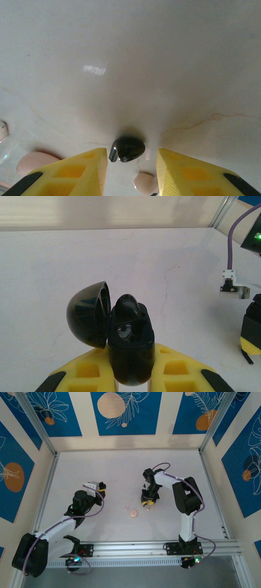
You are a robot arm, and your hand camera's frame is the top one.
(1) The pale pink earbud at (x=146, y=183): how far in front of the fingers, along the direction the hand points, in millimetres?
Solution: 5 mm
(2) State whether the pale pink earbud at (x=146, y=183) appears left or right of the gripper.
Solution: Right
